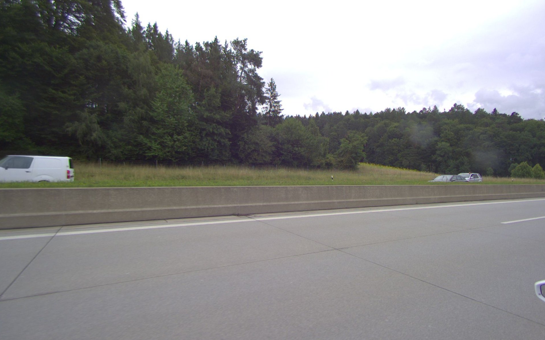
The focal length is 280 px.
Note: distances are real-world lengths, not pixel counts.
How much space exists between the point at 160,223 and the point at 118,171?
31.2 feet

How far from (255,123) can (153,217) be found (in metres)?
42.3

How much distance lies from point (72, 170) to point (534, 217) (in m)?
19.9

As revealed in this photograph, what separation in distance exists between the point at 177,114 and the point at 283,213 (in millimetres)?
31288

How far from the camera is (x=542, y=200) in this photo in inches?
653

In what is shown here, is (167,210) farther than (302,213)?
No

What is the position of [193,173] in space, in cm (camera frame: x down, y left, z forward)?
(41, 859, 3099)

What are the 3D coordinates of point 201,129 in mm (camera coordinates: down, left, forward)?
(-5627, 10142, 40714)

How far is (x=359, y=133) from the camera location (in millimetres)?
58300

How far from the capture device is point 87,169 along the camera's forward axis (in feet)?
47.8

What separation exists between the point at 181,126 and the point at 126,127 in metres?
6.61

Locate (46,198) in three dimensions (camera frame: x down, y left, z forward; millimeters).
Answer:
(726, 5920, 7448)

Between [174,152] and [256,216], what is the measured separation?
32143 mm

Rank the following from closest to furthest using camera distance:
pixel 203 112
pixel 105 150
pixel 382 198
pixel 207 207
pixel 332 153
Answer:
pixel 207 207 → pixel 382 198 → pixel 105 150 → pixel 203 112 → pixel 332 153

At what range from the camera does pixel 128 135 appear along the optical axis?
35.9 metres

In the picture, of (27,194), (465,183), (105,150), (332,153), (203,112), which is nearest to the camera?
(27,194)

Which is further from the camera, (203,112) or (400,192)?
(203,112)

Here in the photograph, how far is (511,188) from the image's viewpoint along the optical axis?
2062cm

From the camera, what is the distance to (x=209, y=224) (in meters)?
7.90

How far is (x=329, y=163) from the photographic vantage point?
54933 millimetres

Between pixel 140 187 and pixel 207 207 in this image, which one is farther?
pixel 207 207

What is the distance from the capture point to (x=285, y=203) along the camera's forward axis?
1089 cm

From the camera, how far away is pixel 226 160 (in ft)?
149
